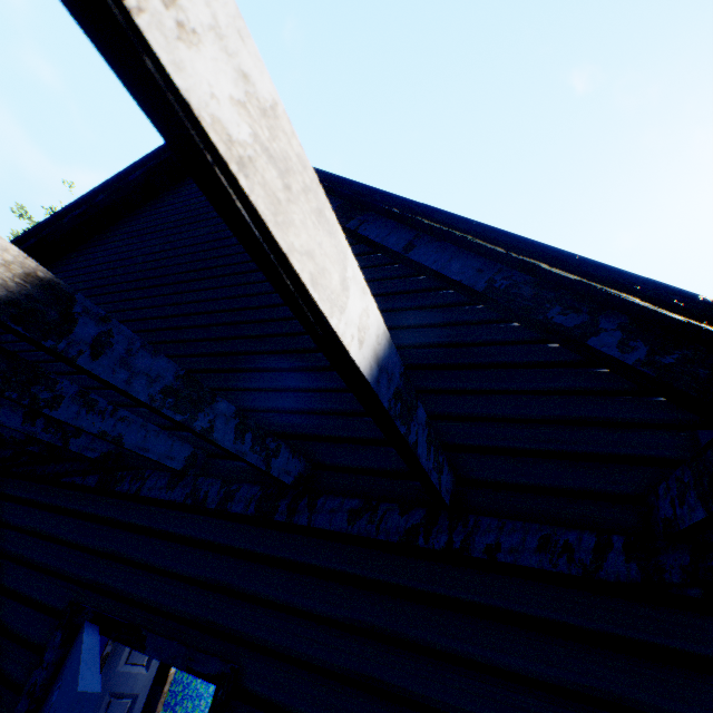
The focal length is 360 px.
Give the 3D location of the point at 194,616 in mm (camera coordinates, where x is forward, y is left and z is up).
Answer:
(1798, 817, -1312)

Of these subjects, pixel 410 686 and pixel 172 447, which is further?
pixel 172 447

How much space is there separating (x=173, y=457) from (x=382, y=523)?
1.30 metres

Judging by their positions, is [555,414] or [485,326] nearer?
[555,414]

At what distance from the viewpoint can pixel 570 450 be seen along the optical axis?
1.62m

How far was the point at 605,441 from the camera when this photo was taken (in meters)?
1.60

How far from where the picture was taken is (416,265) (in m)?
2.13

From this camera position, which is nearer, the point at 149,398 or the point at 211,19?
the point at 211,19

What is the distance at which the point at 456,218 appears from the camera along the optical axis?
2.03 meters

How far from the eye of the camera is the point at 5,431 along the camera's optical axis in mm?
2645

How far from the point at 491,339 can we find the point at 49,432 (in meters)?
2.78

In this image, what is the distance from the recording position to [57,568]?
226 cm

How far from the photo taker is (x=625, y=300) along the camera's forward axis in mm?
1411

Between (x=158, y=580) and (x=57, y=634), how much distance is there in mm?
652

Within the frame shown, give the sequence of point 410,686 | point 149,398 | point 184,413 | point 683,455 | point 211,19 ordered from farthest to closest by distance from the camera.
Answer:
point 683,455
point 410,686
point 184,413
point 149,398
point 211,19

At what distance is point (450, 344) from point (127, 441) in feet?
6.14

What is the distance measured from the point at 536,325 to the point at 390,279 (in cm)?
127

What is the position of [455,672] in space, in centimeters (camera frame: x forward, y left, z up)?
(135, -37, -119)

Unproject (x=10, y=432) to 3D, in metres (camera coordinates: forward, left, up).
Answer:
(2.67, 2.59, -0.57)

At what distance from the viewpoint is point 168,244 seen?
444 cm

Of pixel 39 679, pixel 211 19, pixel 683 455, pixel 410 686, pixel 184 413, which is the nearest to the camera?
pixel 211 19

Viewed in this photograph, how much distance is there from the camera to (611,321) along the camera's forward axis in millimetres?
1467

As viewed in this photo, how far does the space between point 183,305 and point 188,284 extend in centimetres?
32
